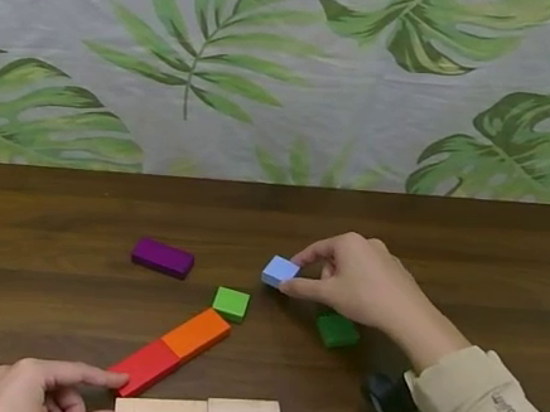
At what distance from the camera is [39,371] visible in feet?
1.48

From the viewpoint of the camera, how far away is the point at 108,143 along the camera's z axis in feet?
2.27

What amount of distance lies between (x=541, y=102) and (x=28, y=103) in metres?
0.54

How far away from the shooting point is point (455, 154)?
733 mm

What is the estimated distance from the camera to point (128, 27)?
1.807 feet

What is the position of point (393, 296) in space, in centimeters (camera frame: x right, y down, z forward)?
(9.0, 7.7, 51.7)

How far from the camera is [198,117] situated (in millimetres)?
659

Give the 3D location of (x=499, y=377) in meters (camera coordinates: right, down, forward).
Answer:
(0.149, 0.126, 0.466)

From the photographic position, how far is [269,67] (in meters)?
0.61

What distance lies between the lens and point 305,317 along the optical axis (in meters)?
0.63

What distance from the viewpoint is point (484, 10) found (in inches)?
22.87

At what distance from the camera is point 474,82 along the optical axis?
25.39 inches

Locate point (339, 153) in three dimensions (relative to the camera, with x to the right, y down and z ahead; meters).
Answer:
(0.073, -0.070, 0.725)

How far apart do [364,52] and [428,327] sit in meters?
0.29
